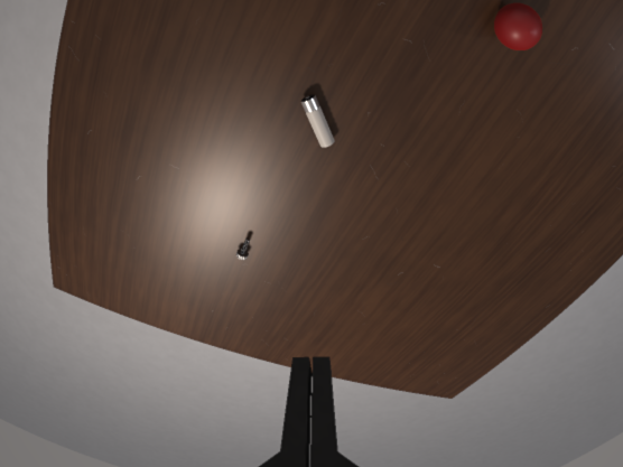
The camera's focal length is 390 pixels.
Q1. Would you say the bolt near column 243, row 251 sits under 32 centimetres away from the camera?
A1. No

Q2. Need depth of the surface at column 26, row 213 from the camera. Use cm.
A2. 122.8 centimetres

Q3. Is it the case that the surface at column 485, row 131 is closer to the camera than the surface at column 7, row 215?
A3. Yes

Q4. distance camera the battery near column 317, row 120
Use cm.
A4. 34.5 centimetres

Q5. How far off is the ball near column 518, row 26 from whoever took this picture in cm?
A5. 25.1 centimetres

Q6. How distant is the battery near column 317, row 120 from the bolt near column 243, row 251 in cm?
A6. 18.6 centimetres

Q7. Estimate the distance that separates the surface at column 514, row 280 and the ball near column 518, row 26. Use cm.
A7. 35.7 centimetres

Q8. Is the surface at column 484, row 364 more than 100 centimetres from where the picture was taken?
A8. No

